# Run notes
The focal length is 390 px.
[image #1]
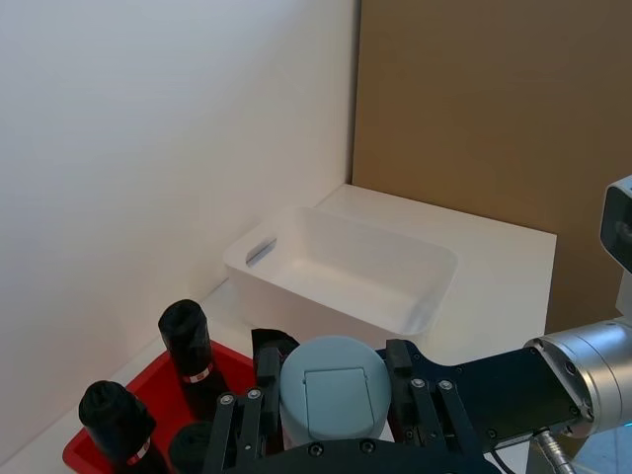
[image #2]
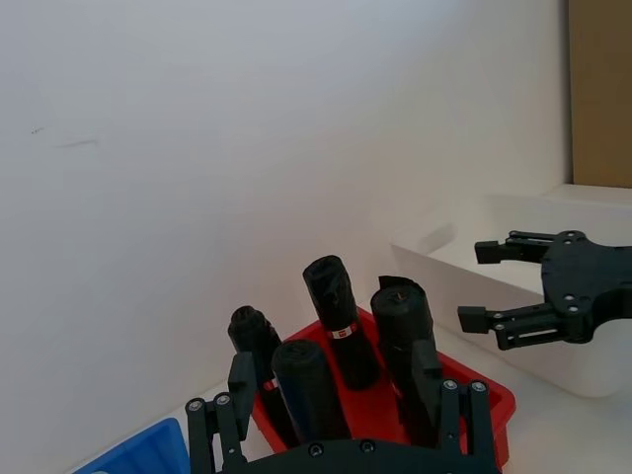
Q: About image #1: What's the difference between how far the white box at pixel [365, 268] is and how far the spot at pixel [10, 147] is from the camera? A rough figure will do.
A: The gap is 302 mm.
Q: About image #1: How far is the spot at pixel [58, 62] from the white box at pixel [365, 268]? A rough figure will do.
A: They're about 486 mm apart.
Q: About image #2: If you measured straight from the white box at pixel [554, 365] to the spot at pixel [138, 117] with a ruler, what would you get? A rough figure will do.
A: Looks like 503 mm.
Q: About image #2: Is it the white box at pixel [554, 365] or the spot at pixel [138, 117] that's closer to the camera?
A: The nearer one is the white box at pixel [554, 365].
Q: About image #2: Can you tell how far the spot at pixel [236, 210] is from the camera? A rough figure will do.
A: Depth: 510 mm.
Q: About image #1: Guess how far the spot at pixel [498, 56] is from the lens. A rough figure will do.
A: It's about 715 mm away.
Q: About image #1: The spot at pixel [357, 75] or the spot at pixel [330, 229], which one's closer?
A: The spot at pixel [330, 229].
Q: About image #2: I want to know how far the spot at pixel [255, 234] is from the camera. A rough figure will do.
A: Approximately 528 mm.
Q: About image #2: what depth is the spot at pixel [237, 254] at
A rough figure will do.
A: Roughly 521 mm from the viewpoint.
